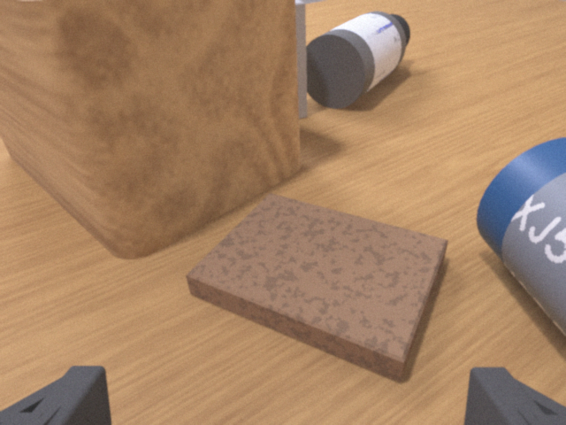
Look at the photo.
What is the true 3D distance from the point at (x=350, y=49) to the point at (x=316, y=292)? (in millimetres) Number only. 168
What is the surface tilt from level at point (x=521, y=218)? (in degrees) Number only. 68
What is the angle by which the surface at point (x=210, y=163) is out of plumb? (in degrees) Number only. 0
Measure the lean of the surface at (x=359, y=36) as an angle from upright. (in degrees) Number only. 59
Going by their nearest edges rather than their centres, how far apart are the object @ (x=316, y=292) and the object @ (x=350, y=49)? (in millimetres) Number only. 114
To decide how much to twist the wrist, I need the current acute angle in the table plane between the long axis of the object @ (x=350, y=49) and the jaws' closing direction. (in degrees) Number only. 58
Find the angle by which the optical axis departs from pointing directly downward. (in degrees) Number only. 55
